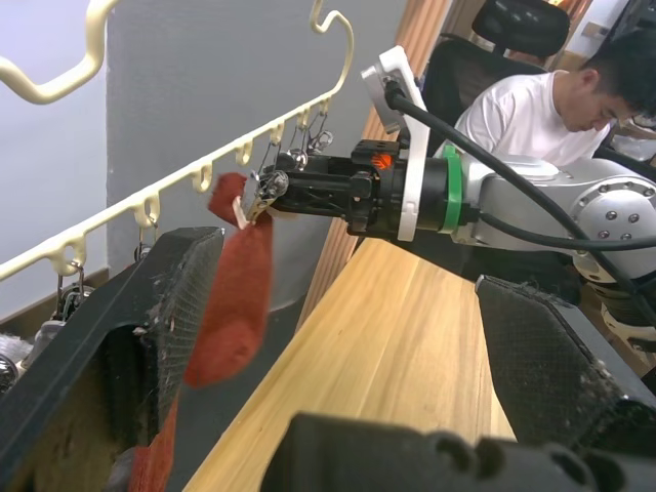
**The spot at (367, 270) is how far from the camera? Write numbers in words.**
fifty-seven centimetres

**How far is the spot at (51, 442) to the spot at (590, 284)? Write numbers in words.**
twenty-nine centimetres

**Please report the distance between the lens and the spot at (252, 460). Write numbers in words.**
thirty-four centimetres

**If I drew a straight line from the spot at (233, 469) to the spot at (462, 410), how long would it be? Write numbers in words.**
twenty-three centimetres

